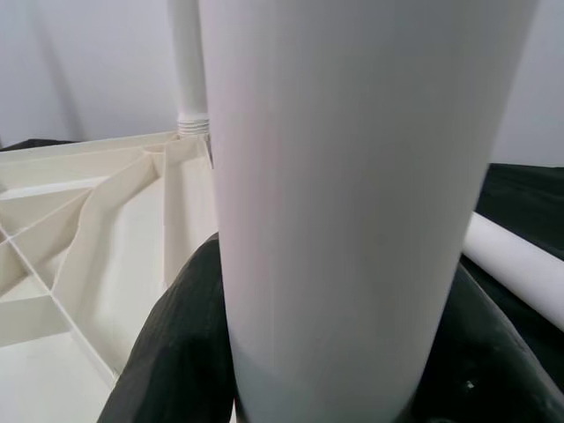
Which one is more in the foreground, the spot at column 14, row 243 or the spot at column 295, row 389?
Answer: spot at column 295, row 389
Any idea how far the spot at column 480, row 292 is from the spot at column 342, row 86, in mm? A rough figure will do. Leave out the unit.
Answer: 45
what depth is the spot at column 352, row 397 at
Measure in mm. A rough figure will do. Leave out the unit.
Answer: 55
